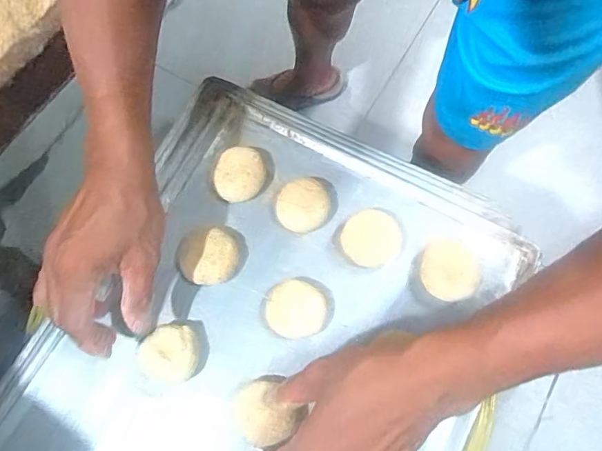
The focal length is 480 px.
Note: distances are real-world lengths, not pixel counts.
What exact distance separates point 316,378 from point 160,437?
163 millimetres

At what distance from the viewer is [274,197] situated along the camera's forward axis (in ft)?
1.491

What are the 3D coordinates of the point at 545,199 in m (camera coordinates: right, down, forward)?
(0.546, -0.058, 1.085)

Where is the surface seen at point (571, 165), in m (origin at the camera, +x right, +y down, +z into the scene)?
(0.611, -0.135, 1.094)

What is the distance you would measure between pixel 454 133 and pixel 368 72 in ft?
2.087

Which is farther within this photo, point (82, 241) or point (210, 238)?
point (210, 238)

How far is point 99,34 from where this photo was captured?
1.022ft

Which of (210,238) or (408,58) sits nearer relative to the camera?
(210,238)

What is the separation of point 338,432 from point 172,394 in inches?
6.68

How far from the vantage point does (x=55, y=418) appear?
391 millimetres

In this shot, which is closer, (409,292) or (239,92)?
(409,292)

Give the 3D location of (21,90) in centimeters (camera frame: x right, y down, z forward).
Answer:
(-22.7, -11.0, 39.4)

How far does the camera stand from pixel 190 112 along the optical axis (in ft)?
1.604

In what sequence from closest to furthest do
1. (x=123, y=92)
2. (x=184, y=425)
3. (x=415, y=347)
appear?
(x=415, y=347)
(x=123, y=92)
(x=184, y=425)

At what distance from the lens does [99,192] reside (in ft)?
1.119

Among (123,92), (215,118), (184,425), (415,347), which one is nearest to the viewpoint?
(415,347)

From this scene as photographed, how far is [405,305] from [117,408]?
0.840ft

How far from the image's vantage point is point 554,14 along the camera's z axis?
0.440 m

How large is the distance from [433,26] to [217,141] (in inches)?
35.87

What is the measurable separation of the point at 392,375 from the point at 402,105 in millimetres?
943

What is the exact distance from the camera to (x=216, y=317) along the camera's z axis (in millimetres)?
423

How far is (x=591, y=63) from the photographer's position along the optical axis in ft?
1.518

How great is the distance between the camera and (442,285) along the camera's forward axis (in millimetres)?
398
